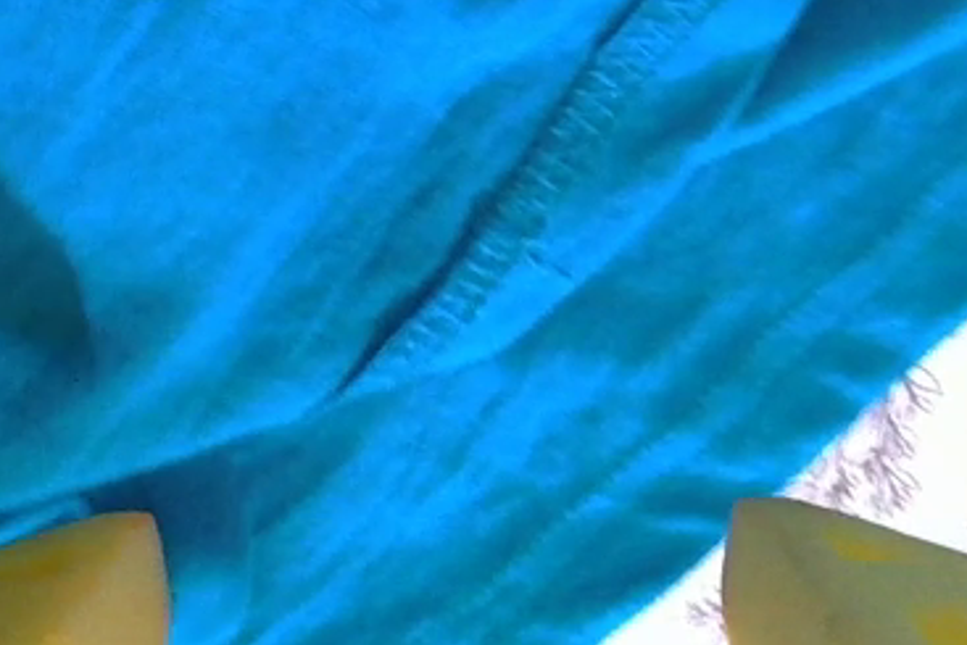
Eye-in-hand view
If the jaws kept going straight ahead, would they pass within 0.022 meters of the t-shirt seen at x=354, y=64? No.
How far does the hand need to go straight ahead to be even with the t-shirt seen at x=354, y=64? Something like 19 millimeters.
